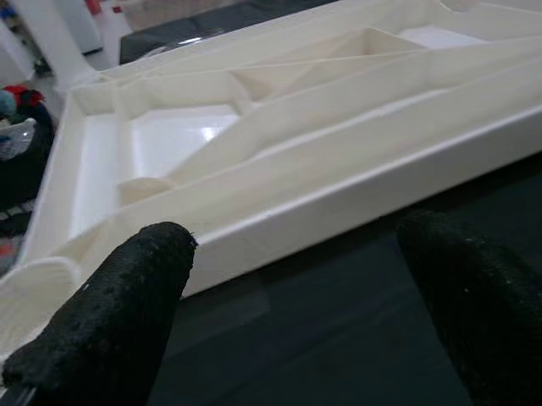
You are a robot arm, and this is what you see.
(1) Say the depth of the surface at column 221, row 350.
Solution: The range from the camera to the surface at column 221, row 350 is 15.9 centimeters.
(2) Say the depth of the surface at column 135, row 29.
Solution: The range from the camera to the surface at column 135, row 29 is 100.1 centimeters.
(3) Say the depth of the surface at column 445, row 204.
Solution: The range from the camera to the surface at column 445, row 204 is 18.7 centimeters.
(4) Say the depth of the surface at column 120, row 362.
Solution: The range from the camera to the surface at column 120, row 362 is 6.0 centimeters.
